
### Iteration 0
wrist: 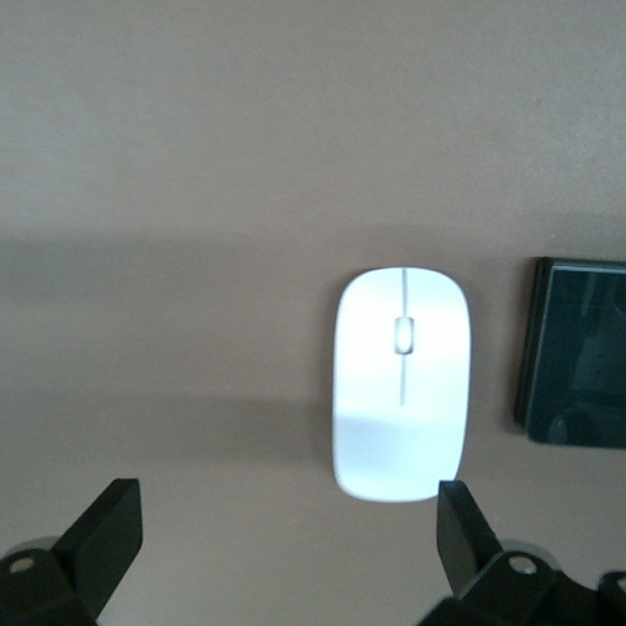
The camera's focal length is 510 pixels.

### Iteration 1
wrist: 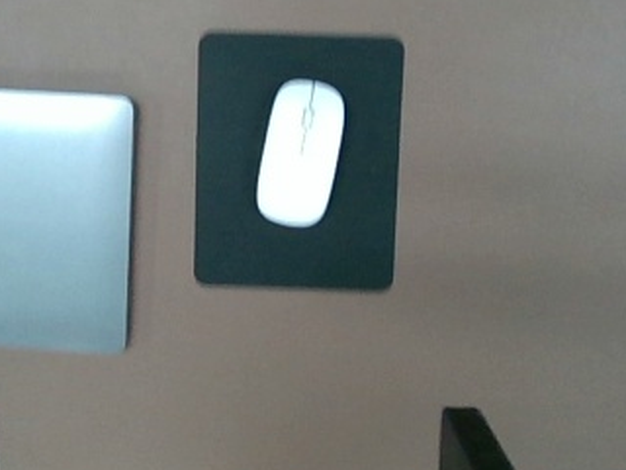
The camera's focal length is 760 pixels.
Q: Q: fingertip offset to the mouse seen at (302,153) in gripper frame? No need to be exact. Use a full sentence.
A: For the tool tip to get to the mouse seen at (302,153), move it 2 inches right, 1 inch up and 17 inches forward.
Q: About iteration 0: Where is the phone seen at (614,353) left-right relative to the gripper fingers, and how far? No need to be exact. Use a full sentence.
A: Laterally, the phone seen at (614,353) lies away from the gripper tips by 6 inches right.
